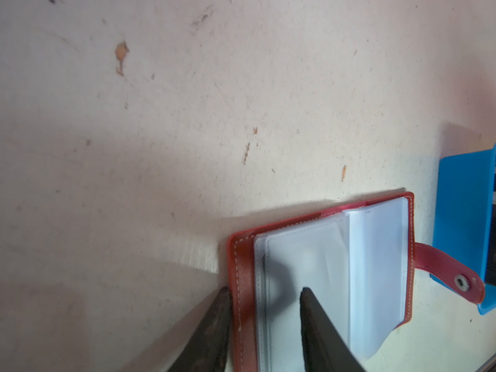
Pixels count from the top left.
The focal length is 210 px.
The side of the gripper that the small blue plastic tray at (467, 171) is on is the right.
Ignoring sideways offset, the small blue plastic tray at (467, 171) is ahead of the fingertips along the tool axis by 9.6 cm.
